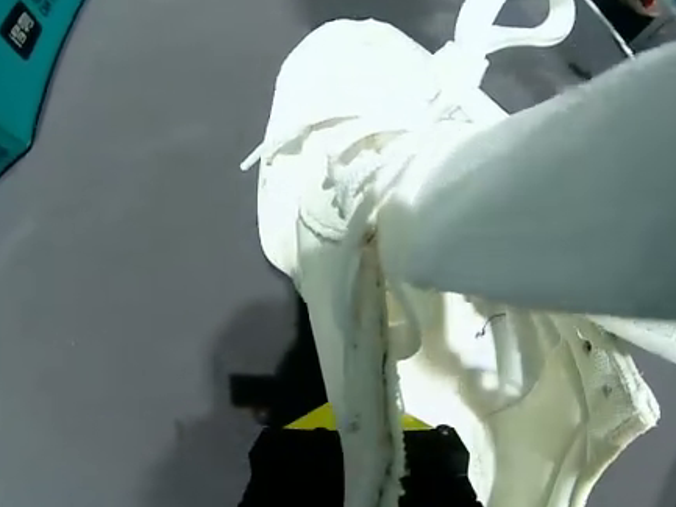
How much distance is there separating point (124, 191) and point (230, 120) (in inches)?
3.16

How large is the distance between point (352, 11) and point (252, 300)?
21.7 cm

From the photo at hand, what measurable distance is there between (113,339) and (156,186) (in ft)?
0.309

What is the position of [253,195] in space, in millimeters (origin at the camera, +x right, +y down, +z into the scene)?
(-46, -32, 174)

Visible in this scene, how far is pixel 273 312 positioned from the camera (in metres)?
0.163

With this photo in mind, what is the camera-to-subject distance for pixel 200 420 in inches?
5.99

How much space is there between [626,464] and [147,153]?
0.414m

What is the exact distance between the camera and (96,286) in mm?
165

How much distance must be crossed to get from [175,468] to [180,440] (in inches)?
0.82

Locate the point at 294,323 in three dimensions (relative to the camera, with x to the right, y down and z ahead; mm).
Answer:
(-22, 35, 163)

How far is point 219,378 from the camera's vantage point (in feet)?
0.515

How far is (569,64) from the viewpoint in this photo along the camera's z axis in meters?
0.202

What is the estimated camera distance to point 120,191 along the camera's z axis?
0.576 feet

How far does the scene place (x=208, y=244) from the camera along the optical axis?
17.0 cm

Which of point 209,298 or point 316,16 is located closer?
point 209,298

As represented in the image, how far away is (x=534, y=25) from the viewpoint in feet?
0.687

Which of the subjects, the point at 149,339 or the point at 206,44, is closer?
the point at 149,339

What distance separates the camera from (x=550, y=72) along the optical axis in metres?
0.198

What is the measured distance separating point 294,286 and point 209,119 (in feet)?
0.385

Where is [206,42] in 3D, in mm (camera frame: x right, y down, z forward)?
(-102, -158, 197)

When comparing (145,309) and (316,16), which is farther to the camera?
(316,16)
